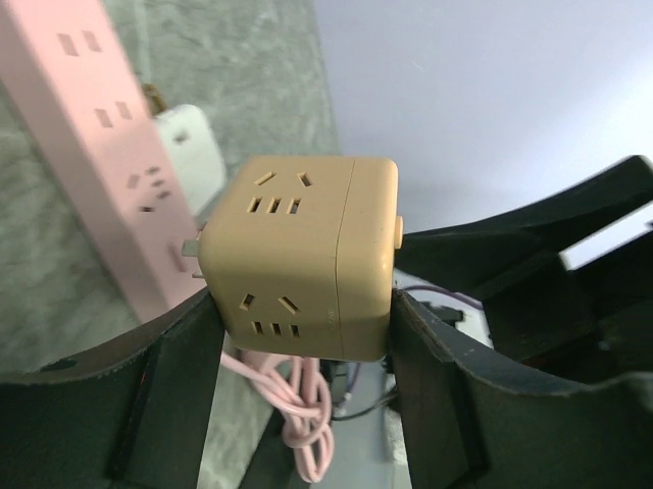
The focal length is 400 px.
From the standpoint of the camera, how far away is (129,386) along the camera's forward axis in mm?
74

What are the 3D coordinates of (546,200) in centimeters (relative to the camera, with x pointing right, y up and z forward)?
(10.1, 2.1, 18.1)

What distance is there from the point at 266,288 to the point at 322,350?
34mm

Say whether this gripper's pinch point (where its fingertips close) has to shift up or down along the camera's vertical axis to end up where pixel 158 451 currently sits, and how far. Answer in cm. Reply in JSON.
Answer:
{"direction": "down", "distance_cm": 2.8}

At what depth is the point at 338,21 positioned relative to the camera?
1.945ft

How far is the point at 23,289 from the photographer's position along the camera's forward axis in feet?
0.504

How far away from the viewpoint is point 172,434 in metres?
0.095

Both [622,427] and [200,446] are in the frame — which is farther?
[200,446]

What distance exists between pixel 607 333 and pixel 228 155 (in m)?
0.264

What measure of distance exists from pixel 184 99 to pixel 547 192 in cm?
58.5

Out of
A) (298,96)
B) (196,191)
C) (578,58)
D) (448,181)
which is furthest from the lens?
(448,181)

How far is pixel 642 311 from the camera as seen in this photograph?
155 millimetres

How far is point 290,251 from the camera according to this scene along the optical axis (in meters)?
0.108

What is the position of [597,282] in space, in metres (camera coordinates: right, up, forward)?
(0.125, -0.016, 0.182)

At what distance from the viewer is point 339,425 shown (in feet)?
1.670

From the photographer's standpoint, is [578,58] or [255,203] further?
[578,58]

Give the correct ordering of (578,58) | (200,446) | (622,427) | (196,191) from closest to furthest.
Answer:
(622,427) < (200,446) < (196,191) < (578,58)

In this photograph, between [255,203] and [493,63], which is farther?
[493,63]

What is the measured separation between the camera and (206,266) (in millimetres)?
114

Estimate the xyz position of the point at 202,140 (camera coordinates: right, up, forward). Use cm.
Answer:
(-7.7, 6.7, 25.0)

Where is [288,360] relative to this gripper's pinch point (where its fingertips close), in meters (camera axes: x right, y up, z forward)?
(-0.024, -0.074, 0.174)

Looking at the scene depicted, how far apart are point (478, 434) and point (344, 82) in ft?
2.087

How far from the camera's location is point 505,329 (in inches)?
7.88

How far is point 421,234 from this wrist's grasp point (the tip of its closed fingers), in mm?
62

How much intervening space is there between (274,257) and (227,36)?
0.285 m

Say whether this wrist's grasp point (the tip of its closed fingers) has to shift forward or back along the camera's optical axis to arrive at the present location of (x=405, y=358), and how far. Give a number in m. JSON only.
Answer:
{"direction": "back", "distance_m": 0.033}

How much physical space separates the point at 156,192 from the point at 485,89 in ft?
1.813
